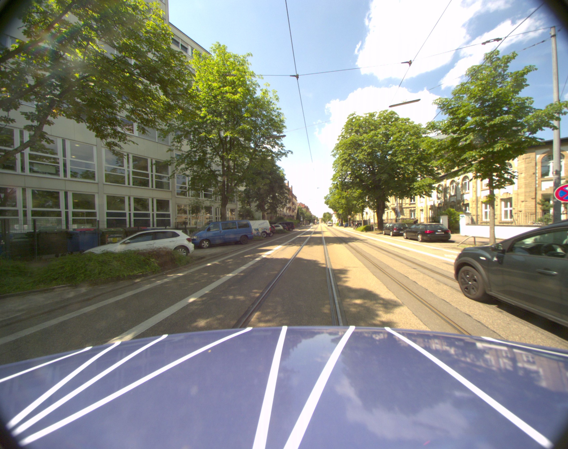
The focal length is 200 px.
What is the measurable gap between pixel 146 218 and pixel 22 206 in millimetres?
6882

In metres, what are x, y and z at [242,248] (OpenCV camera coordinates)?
(-2.98, 1.50, 13.94)

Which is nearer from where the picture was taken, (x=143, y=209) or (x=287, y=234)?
(x=143, y=209)

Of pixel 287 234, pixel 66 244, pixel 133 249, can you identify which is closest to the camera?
pixel 133 249

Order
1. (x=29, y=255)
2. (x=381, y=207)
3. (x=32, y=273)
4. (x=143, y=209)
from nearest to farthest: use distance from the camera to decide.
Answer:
(x=32, y=273)
(x=29, y=255)
(x=143, y=209)
(x=381, y=207)

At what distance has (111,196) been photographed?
16277mm

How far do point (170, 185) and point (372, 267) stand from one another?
20.2m

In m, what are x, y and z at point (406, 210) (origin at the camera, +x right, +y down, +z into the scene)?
(28.48, -3.90, 46.82)

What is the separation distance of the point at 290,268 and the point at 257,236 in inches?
496

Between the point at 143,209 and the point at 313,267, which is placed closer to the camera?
the point at 313,267

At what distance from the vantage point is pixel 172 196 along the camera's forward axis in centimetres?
2003

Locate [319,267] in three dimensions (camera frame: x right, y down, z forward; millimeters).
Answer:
(1281, 1520, 7505)

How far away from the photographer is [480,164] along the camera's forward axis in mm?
10458

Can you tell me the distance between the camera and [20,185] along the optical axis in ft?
41.3

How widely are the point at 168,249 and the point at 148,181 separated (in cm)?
1312

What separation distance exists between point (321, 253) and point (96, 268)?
8.94 metres

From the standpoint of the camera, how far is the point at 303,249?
12.6 m

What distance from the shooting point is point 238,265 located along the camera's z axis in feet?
26.6

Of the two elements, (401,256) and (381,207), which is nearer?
(401,256)

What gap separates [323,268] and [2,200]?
957 inches

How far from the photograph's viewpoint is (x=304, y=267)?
740 cm

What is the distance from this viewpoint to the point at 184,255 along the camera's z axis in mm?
9110

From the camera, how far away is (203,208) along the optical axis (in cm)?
2699
